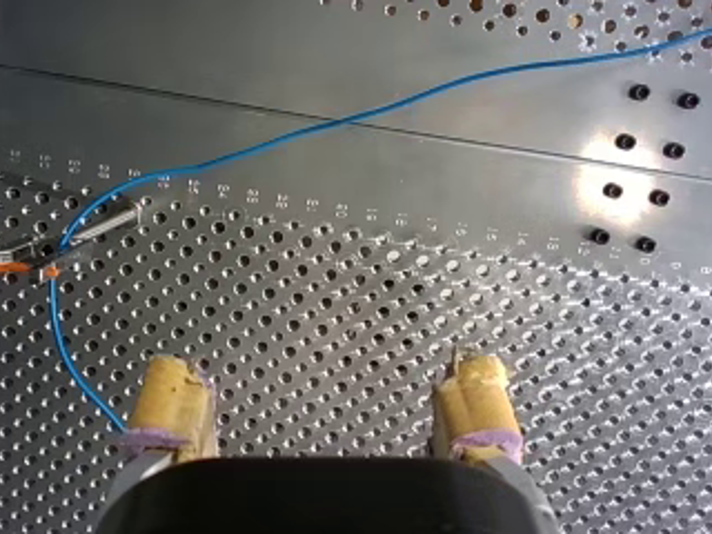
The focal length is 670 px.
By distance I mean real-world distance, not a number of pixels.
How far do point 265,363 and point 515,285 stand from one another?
17.9 cm

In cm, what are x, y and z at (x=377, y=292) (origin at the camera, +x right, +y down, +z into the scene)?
(1.4, 1.7, 45.6)

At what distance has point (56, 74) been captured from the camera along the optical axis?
0.42m

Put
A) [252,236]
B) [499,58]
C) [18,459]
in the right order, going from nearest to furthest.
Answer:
[499,58]
[252,236]
[18,459]

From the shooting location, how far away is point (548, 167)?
0.43 meters

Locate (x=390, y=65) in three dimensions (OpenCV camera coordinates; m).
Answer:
(0.021, -0.124, 0.421)

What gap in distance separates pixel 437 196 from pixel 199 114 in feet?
0.53

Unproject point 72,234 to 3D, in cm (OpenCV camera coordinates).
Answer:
(-14.2, -1.6, 32.9)

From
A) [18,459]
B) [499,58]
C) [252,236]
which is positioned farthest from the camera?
[18,459]

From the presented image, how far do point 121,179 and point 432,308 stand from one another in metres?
0.23

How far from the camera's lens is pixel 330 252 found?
0.45m

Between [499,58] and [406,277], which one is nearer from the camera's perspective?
[499,58]

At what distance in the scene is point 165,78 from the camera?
423 mm

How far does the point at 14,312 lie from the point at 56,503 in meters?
0.15

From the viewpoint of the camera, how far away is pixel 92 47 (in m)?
0.42

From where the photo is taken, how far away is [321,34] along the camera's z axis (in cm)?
41.7

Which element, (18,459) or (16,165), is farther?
(18,459)

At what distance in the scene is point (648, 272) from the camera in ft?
1.48

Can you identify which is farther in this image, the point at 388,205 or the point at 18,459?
the point at 18,459

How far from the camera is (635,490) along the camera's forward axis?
0.49 m

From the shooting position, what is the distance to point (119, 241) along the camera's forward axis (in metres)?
0.45

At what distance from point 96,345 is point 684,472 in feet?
1.40
